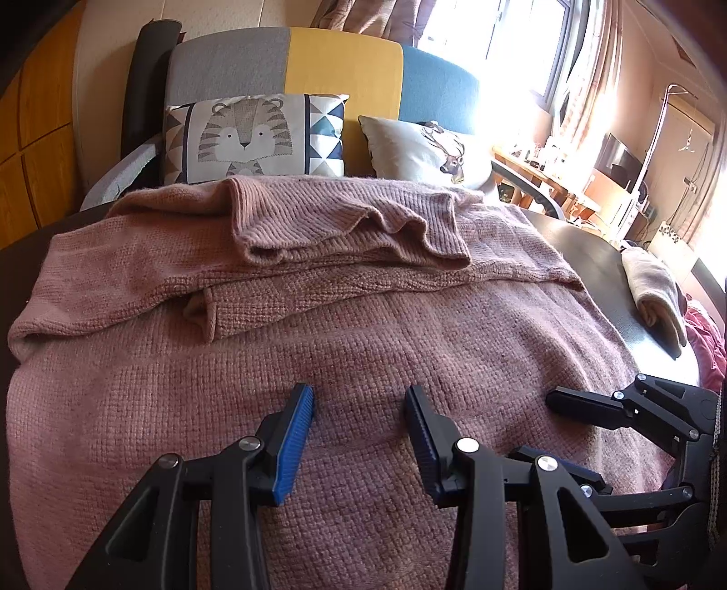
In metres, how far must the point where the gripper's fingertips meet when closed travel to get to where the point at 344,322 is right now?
0.04

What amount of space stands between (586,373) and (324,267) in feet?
0.66

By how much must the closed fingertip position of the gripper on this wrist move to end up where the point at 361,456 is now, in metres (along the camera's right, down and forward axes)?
(0.002, 0.021, -0.028)

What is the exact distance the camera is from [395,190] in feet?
0.73

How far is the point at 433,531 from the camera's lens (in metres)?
0.08

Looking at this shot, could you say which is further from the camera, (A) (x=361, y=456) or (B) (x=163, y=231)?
(B) (x=163, y=231)

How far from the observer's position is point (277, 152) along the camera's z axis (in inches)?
23.69

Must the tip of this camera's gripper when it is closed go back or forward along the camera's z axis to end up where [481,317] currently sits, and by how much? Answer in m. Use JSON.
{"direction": "forward", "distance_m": 0.038}

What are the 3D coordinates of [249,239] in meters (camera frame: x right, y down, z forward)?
(-0.054, -0.039, 0.130)

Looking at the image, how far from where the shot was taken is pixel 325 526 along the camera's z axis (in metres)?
0.08

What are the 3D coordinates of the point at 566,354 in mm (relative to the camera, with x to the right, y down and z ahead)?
(146, 25, 156)

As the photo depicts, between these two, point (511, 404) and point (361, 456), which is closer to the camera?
point (361, 456)

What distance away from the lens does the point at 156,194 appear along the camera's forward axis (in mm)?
170

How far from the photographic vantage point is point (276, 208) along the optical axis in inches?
6.70

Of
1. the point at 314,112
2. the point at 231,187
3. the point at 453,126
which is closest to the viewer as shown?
the point at 231,187

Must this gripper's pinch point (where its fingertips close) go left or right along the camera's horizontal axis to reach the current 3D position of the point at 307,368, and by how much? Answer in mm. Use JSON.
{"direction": "left", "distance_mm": 22}

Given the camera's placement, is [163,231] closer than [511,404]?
No

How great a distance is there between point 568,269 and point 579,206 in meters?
1.28

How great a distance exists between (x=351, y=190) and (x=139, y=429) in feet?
0.68

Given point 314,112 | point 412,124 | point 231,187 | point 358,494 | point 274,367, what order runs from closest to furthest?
point 358,494, point 274,367, point 231,187, point 314,112, point 412,124

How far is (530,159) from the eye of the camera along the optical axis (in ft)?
3.38

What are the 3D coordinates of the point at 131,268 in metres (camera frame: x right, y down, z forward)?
(-0.152, -0.034, 0.143)

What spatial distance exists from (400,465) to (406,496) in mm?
14

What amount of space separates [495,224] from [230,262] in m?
0.25

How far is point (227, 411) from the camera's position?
101 mm

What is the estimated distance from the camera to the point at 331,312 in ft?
0.49

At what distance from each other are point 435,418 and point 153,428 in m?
0.11
